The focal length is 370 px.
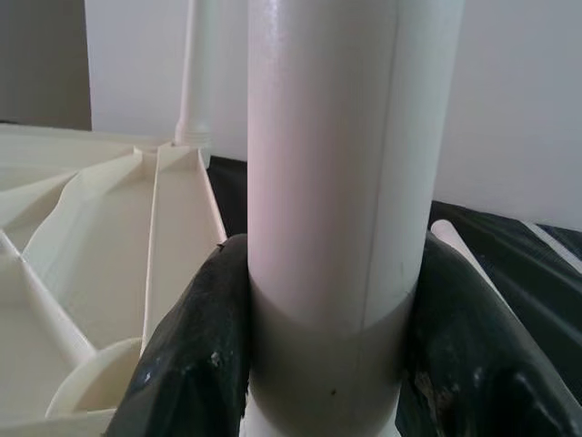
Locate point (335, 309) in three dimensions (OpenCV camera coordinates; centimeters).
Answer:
(0.8, 1.6, 6.3)

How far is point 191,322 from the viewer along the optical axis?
0.194ft

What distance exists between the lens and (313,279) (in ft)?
0.204

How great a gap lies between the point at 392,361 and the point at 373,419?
13mm

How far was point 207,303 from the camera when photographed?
6.2 centimetres

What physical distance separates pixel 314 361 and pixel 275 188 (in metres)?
0.032

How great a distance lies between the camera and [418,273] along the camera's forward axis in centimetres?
6.9

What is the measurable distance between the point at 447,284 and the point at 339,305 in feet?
0.065

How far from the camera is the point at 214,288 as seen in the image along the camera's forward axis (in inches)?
2.55

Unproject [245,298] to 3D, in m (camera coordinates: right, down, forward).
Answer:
(-0.008, 0.016, 0.068)

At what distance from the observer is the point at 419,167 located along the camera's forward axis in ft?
0.199

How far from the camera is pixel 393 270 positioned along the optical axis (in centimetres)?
6.3

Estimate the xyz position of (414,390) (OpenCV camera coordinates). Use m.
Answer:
(0.022, 0.032, 0.066)

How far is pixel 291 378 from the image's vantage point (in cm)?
7.0

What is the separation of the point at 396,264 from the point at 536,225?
613mm

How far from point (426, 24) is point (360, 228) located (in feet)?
0.107

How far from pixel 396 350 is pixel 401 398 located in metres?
0.013

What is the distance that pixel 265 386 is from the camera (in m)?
0.074
